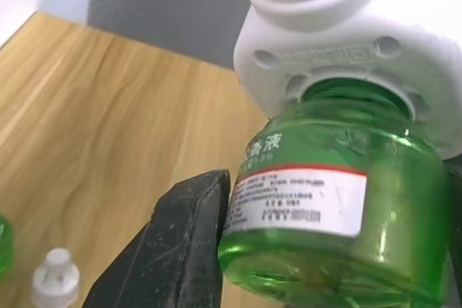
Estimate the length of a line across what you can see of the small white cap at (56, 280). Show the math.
Physical size: about 2.6 cm
Edges: (33, 280), (78, 280)
Size in pixels = 78 - 33 = 45 px
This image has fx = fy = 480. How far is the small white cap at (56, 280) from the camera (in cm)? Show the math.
Depth = focal length * physical size / size in pixels = 480 * 2.6 / 45 = 27.7 cm
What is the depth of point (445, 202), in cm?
8.7
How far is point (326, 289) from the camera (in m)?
0.085
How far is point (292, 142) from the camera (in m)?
0.083
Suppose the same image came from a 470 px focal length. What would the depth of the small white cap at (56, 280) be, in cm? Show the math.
Depth = focal length * physical size / size in pixels = 470 * 2.6 / 45 = 27.2 cm
